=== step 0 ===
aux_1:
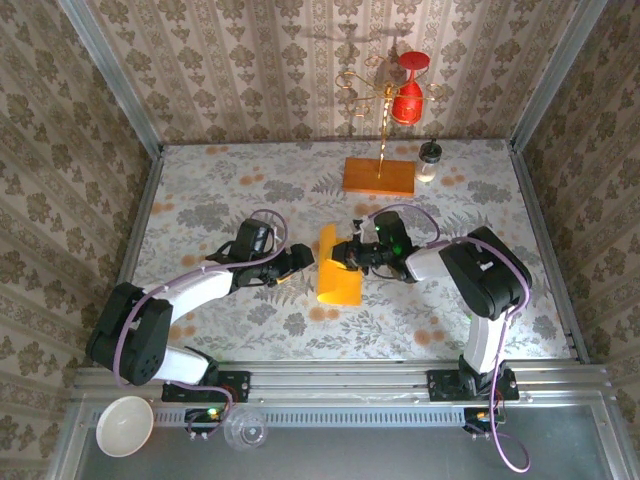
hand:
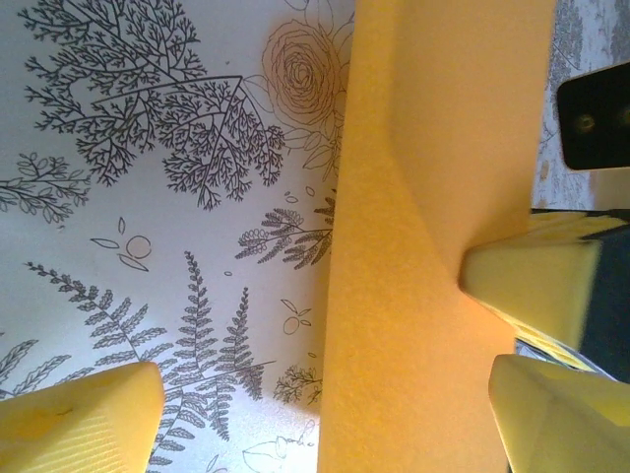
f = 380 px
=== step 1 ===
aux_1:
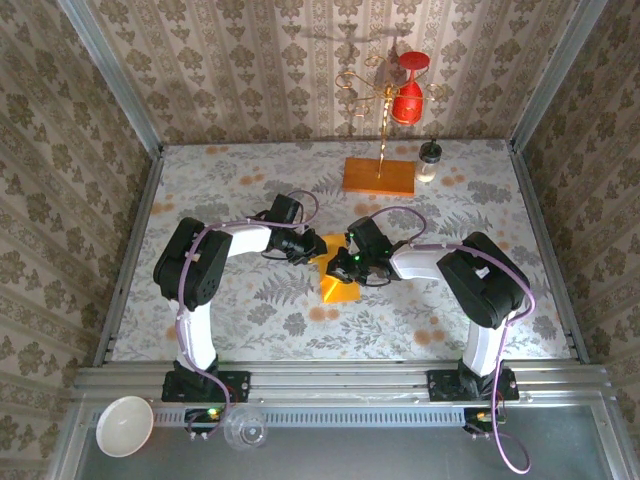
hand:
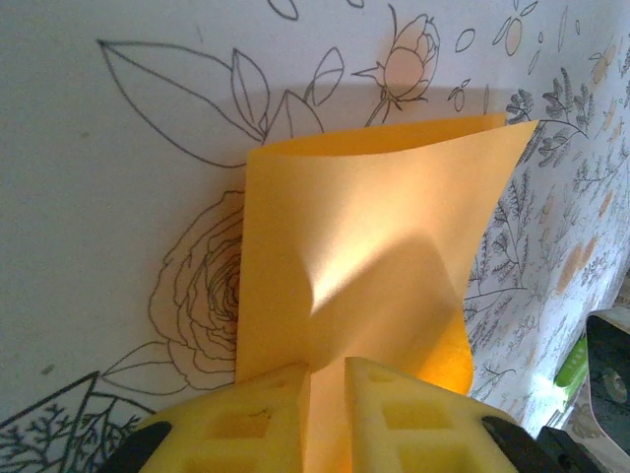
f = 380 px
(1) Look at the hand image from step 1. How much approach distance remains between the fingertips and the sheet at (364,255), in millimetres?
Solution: 9 mm
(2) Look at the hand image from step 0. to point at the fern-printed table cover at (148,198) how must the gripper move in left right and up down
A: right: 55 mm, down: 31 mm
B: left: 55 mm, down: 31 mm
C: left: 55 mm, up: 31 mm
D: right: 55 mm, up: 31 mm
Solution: C
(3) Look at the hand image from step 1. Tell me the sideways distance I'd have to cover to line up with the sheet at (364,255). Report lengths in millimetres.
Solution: Right: 9 mm
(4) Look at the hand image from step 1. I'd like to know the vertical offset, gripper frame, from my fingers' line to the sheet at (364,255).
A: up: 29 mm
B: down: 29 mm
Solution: A
